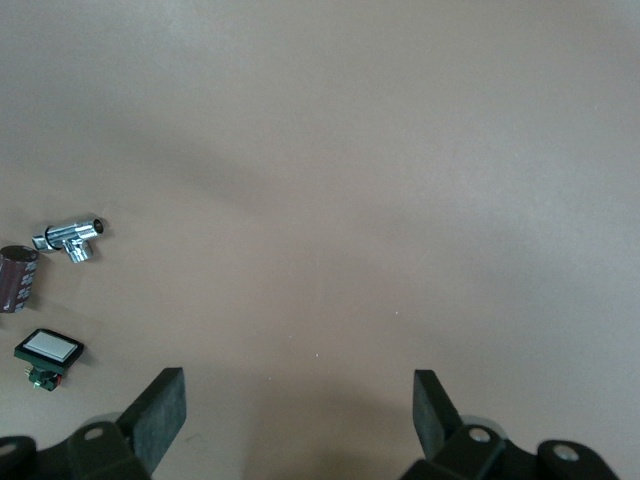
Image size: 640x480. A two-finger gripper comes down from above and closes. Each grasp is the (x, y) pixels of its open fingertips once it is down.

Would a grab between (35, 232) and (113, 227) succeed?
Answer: Yes

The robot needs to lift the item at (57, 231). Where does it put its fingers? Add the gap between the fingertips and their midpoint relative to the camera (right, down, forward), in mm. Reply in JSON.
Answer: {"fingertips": [[66, 211], [88, 267]], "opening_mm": 58, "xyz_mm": [-236, -4, 370]}

